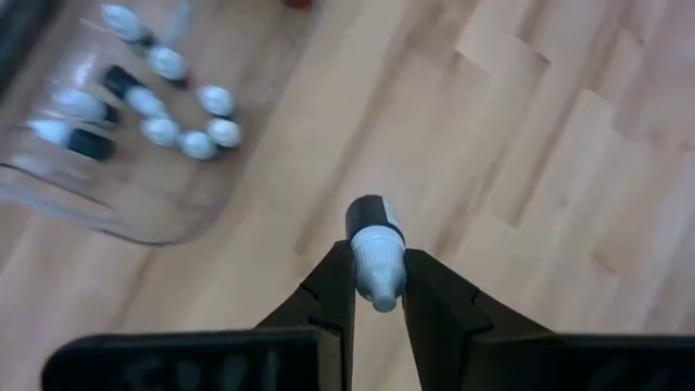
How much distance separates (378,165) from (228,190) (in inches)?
4.84

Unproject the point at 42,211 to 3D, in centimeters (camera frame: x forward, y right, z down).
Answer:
(25.0, -22.2, 0.9)

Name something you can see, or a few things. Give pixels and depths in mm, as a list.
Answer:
- tiny food coloring bottle [375, 232]: 104 mm

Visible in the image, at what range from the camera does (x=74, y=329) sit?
0.840ft

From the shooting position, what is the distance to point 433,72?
30.6 centimetres

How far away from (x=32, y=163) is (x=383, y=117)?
264 mm

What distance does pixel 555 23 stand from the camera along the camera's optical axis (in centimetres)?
32.9

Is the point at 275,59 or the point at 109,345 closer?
the point at 109,345

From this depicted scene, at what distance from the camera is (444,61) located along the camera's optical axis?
30.7 centimetres

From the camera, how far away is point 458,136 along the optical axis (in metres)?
0.312

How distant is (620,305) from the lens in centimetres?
34.9

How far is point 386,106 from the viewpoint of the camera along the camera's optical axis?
298mm

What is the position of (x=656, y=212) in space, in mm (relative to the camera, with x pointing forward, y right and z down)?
(355, 313, 14)

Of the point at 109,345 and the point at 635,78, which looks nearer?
the point at 109,345

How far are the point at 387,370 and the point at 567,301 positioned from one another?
188 millimetres

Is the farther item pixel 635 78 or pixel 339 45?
pixel 635 78

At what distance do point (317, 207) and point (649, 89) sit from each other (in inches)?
13.96

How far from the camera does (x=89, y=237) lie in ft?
0.841
